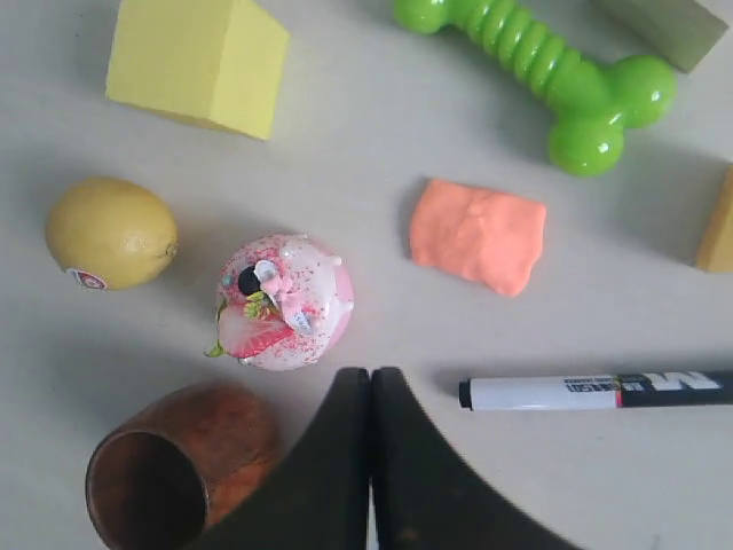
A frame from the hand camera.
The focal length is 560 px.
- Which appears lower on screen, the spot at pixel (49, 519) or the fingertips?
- The spot at pixel (49, 519)
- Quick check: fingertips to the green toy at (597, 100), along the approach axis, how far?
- 14.7 cm
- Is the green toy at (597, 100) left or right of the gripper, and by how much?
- Right 9.9 cm
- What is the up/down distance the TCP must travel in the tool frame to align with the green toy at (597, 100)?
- Up 5.0 cm
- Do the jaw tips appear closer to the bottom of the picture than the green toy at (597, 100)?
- Yes
